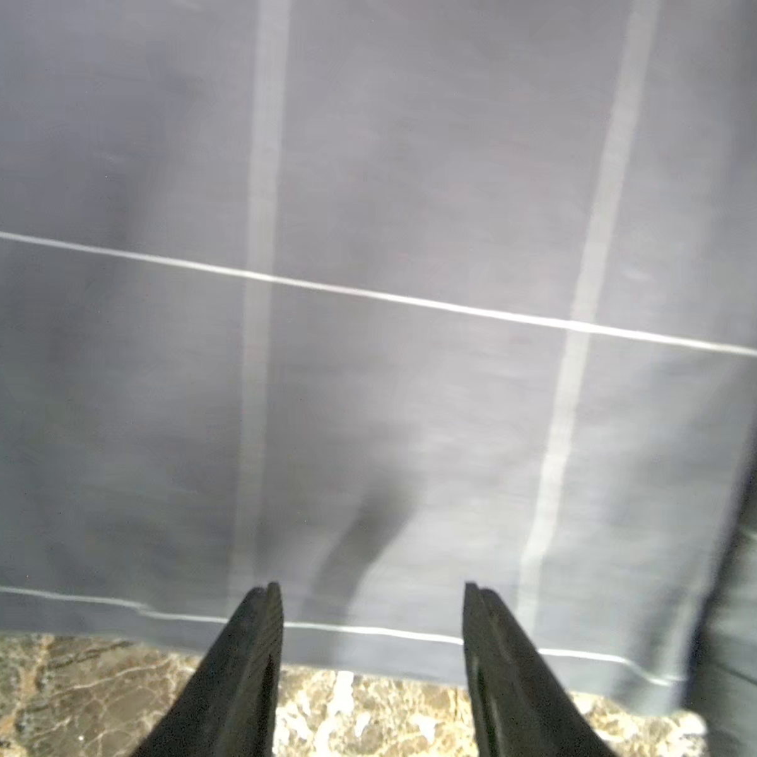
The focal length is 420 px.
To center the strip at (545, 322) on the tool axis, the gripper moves 4.3 cm right and 4.9 cm up.
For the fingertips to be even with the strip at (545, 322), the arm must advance 4.1 cm.
